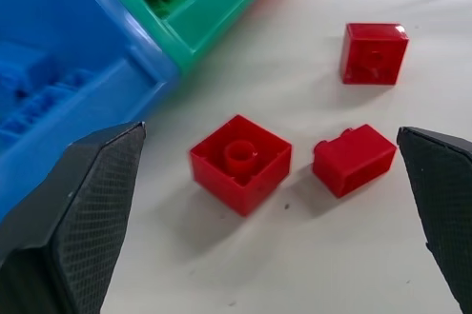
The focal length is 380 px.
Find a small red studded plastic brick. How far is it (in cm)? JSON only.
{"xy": [240, 164], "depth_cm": 15.8}
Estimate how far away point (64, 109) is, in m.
0.147
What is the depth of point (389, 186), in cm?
17.2
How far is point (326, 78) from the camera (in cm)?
23.4
